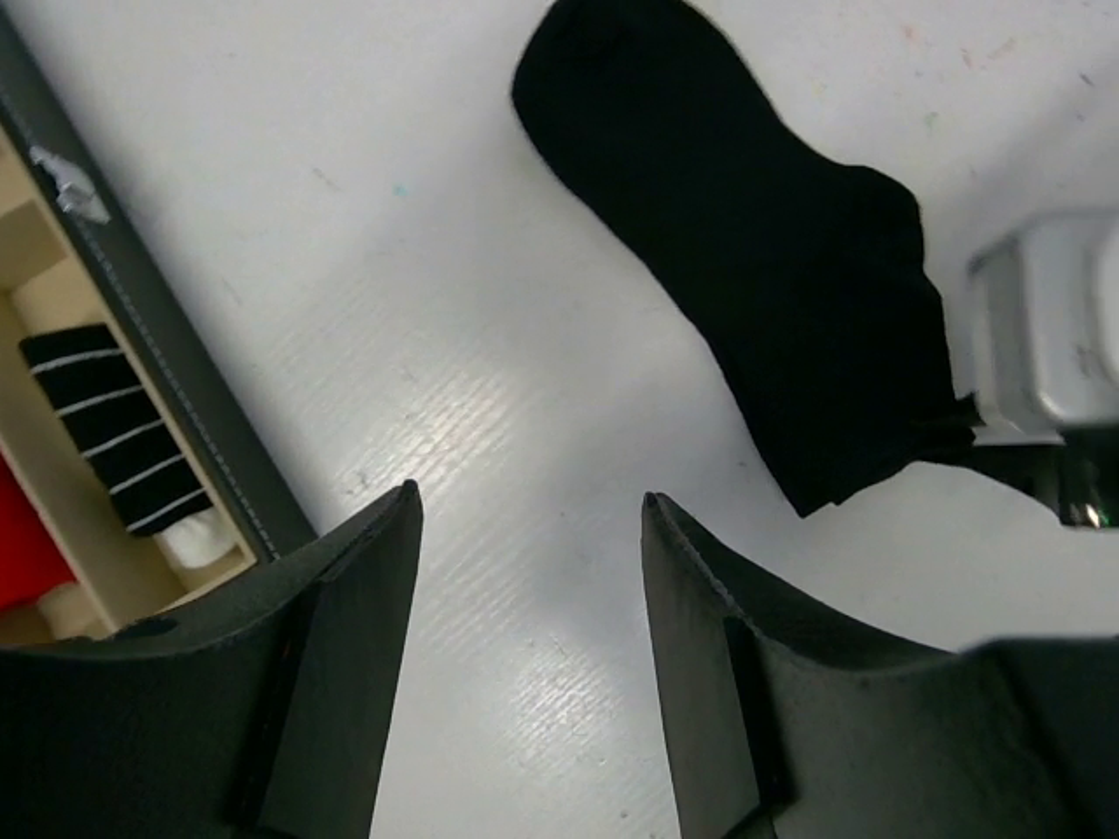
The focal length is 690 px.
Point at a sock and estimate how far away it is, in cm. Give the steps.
Location: (91, 385)
Opposite edges: (59, 333), (174, 523)
Size in the image = √((174 − 59)² + (523 − 333)²) = 222 px
True size ≈ 8.2 cm
Distance from the camera = focal length × true size ÷ size in the image = 690 × 8.2 ÷ 222 = 25.5 cm
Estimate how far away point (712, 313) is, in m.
0.293
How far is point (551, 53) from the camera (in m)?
0.294
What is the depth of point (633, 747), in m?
0.294
